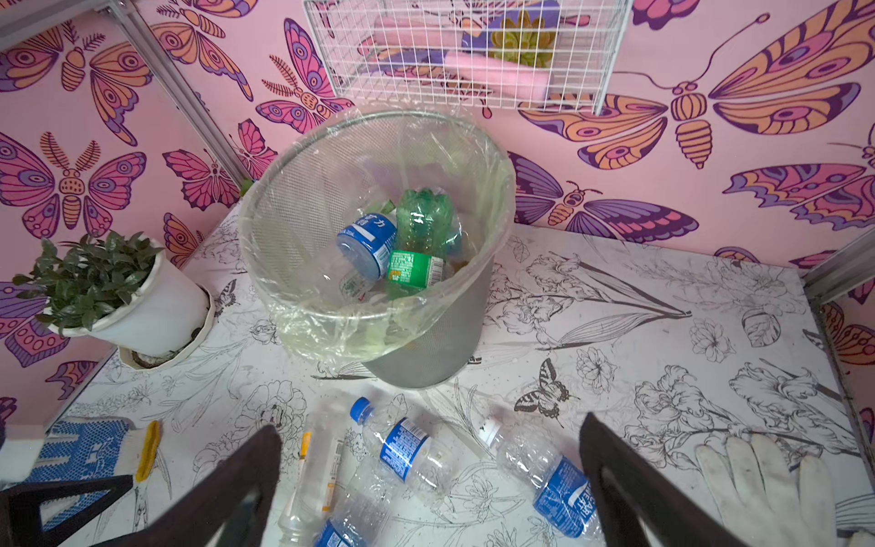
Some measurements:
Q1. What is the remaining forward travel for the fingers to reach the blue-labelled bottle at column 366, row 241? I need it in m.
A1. 0.235

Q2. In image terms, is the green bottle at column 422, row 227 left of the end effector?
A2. yes

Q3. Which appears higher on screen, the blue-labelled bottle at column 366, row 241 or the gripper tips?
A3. the blue-labelled bottle at column 366, row 241

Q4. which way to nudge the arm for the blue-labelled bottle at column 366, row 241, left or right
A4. left

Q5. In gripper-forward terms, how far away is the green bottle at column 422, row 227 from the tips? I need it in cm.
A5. 23.4

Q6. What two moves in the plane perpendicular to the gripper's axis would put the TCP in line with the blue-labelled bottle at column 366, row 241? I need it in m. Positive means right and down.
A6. (-0.068, 0.032)

